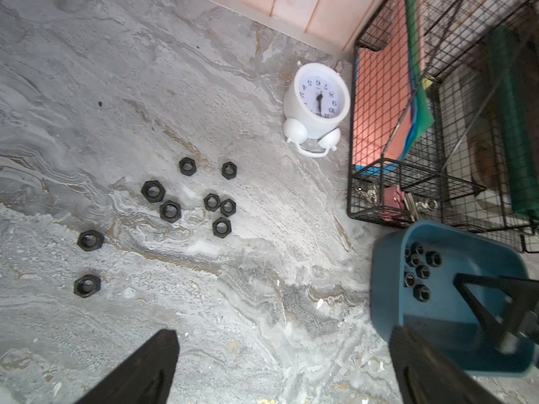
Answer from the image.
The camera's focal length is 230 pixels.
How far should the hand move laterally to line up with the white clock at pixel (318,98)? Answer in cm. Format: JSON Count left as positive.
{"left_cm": -4.7}
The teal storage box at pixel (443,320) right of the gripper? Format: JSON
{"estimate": true}
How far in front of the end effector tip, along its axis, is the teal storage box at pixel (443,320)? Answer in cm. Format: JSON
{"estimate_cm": 17.0}
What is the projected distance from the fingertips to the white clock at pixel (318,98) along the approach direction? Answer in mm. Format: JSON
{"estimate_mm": 281}
